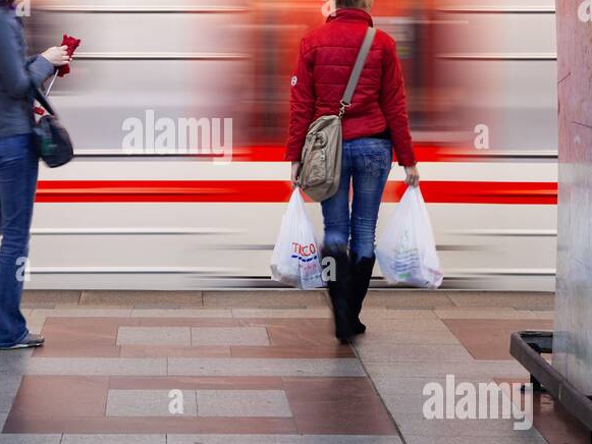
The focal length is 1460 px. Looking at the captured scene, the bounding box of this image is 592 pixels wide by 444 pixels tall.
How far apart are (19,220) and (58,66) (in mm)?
828

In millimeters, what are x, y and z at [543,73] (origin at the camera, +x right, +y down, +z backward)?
(1547, -931, -9269)

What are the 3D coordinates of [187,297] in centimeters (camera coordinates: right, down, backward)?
(-70, 49, -939)

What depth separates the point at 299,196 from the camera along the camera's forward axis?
301 inches

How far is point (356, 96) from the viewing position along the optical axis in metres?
7.59

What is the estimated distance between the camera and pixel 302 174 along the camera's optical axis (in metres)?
7.57

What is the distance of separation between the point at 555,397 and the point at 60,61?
3.03 m

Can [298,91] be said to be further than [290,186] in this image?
No

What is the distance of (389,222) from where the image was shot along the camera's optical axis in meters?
7.68

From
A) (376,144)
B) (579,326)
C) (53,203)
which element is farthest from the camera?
(53,203)

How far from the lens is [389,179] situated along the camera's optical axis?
31.1 feet

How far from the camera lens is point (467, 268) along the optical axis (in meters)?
9.34

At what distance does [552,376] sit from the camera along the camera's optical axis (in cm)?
639

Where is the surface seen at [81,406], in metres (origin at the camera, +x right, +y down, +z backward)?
(-0.98, 0.84, -6.61)

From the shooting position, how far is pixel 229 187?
913 cm

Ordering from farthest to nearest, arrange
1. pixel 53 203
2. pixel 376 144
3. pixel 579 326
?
pixel 53 203 > pixel 376 144 > pixel 579 326

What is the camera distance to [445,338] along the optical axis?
27.1 feet

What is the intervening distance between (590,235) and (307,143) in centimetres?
189

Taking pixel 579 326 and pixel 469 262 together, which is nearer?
pixel 579 326

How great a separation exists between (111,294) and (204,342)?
1.57m

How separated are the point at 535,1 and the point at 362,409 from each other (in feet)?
11.8

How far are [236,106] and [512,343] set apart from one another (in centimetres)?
277

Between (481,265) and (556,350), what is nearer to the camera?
(556,350)
